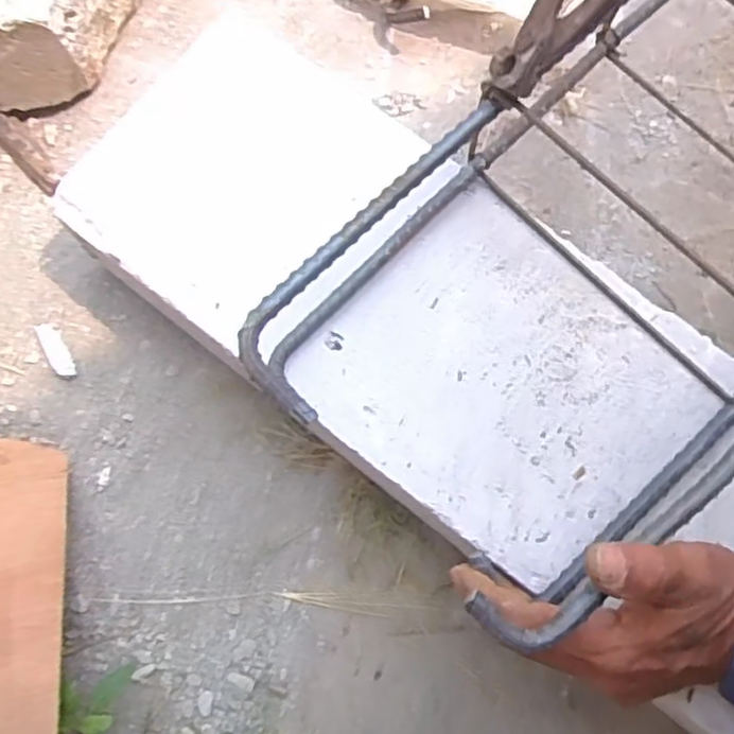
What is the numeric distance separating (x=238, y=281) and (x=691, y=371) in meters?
0.298

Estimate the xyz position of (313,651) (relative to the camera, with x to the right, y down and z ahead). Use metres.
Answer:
(-0.038, 0.204, 0.517)

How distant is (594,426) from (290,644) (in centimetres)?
26.3

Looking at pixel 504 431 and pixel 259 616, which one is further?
pixel 259 616

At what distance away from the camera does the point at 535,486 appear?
446 millimetres

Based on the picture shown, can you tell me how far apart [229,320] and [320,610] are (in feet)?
0.725

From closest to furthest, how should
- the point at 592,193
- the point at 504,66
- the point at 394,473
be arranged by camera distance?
the point at 504,66, the point at 394,473, the point at 592,193

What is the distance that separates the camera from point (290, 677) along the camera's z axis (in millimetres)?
510

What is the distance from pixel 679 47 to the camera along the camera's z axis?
2.104 ft

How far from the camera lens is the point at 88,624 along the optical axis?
0.511 m

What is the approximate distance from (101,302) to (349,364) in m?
0.234

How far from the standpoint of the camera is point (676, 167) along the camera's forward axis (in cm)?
61.6

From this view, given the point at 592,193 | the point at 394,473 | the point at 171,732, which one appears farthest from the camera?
the point at 592,193

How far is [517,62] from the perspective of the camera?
385mm

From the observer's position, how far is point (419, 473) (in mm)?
447

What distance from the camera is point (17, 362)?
21.51 inches

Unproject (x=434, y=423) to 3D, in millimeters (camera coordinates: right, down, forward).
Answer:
(42, 36, 454)

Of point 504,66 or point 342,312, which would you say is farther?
point 342,312

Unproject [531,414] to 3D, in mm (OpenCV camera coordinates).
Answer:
(104, 30, 457)

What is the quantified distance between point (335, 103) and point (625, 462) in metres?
0.316

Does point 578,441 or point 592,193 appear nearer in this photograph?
point 578,441

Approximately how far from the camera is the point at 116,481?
1.758 ft

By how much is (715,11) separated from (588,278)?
348 mm
